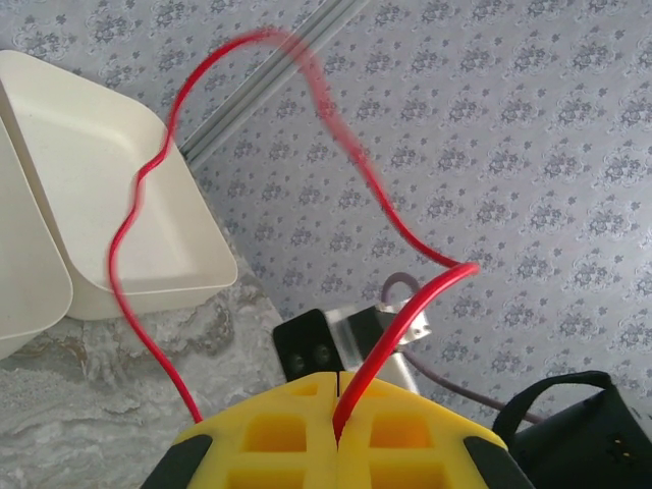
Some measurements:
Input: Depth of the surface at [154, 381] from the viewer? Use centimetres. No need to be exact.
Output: It's about 47 cm away.
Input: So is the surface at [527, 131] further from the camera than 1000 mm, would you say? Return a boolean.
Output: false
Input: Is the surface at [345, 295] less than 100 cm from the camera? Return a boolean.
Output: true
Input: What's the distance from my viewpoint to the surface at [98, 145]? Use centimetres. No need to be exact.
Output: It's 64 cm away.
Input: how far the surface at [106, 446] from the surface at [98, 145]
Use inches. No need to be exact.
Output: 18 in or so.
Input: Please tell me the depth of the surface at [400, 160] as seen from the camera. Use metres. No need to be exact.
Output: It's about 0.75 m away.
